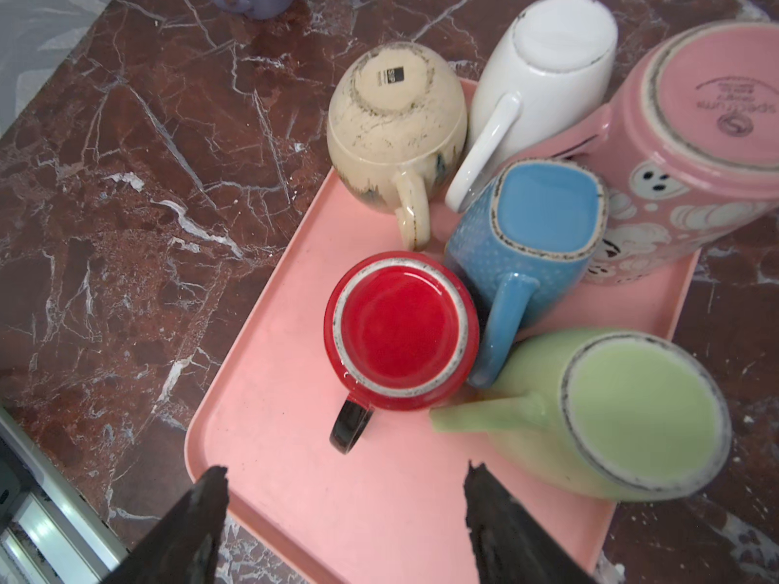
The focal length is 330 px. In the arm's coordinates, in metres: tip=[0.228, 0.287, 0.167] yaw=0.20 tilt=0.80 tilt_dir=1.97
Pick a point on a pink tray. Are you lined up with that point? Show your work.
Pink tray: pixel (292, 454)
Spot straight below the gripper: (382, 437)
Offset right in the image ~ -0.068 m
Offset up in the image ~ -0.012 m
Image right, in the arm's axes = (cos(yaw), sin(yaw)) = (cos(0.20), sin(0.20)) = (0.980, 0.199)
Image up, in the arm's axes = (-sin(yaw), cos(yaw)) = (-0.199, 0.980)
Move = offset right * image right + offset up * image up = -0.068 * (0.980, 0.199) + (-0.012) * (-0.199, 0.980) = (-0.064, -0.025) m
Goal = tip + move = (0.228, 0.287) + (-0.064, -0.025) = (0.164, 0.262) m
Length of the move = sqrt((-0.064)**2 + (-0.025)**2) = 0.069 m
Lined up (within 0.02 m)? 0.069 >= 0.02, so no
